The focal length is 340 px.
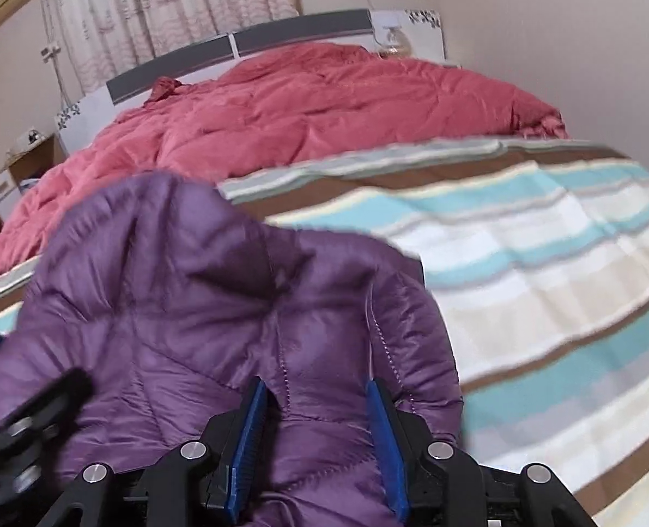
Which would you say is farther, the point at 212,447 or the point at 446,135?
the point at 446,135

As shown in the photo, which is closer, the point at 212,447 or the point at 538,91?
the point at 212,447

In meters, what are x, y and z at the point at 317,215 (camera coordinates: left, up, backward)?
(0.006, 0.044, -0.309)

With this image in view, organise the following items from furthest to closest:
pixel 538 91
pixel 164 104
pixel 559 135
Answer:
pixel 164 104
pixel 538 91
pixel 559 135

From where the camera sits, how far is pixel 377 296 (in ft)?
0.408

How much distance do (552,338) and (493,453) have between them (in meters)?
0.085

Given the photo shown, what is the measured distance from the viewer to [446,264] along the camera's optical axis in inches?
9.07

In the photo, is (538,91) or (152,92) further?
(152,92)

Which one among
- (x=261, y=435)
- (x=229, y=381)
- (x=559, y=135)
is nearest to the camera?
(x=261, y=435)

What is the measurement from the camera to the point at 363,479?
0.083m

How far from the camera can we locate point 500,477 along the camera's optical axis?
0.062 meters

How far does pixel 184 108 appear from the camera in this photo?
1.236 metres

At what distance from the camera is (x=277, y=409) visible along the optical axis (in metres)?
0.104

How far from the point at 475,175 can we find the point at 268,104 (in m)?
0.581

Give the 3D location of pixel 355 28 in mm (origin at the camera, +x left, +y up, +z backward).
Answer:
(-209, 1608, -1865)

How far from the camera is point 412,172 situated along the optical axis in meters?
0.352

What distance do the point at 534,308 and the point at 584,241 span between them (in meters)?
0.112

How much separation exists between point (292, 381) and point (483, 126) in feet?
2.158

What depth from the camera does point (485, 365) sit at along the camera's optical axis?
165 mm

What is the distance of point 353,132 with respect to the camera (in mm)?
608

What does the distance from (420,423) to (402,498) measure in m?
0.027

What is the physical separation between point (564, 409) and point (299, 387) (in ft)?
0.465

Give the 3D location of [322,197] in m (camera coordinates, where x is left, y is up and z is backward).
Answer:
(0.001, 0.065, -0.329)
